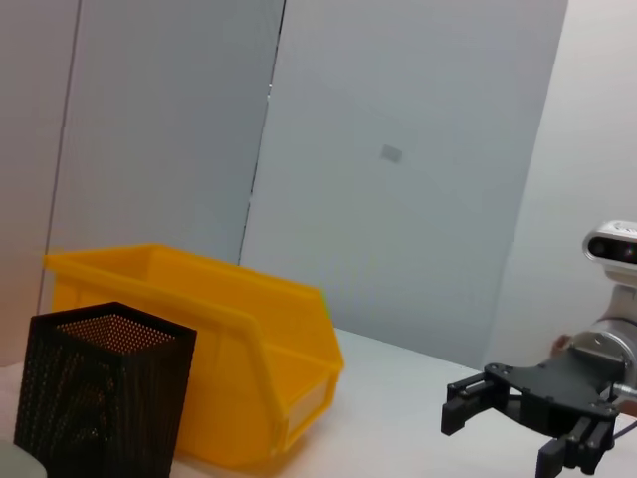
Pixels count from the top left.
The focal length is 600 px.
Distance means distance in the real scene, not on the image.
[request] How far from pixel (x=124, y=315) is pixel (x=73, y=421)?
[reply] Looks like 8.7 centimetres.
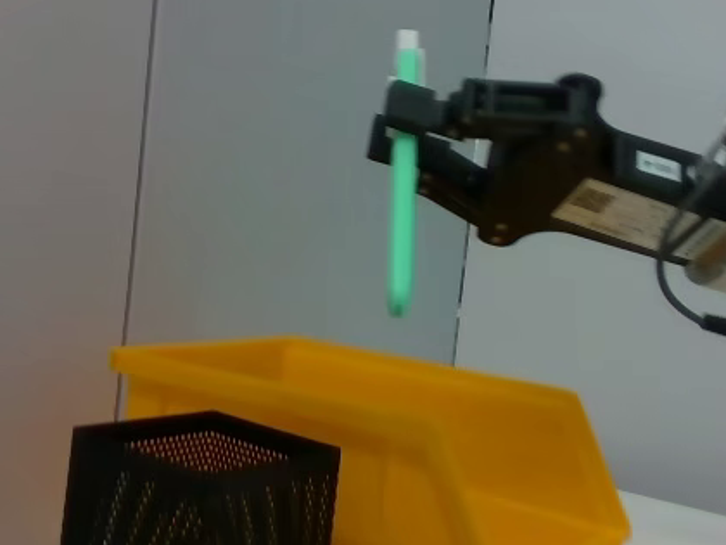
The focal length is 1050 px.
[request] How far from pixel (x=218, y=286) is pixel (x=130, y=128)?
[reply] Looks like 12.4 centimetres.
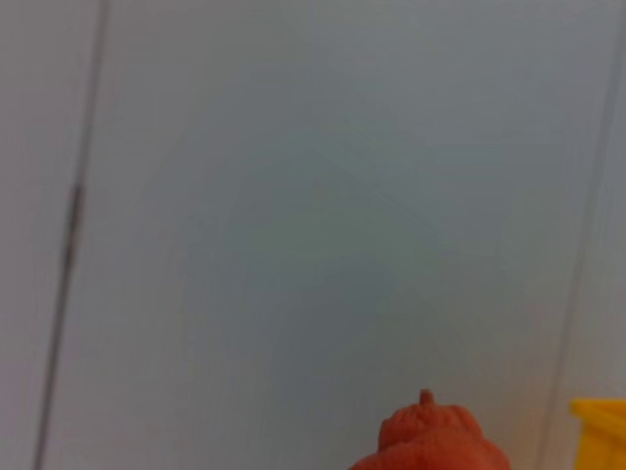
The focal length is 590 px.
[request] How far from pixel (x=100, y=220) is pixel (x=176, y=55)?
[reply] Looks like 9.6 centimetres.
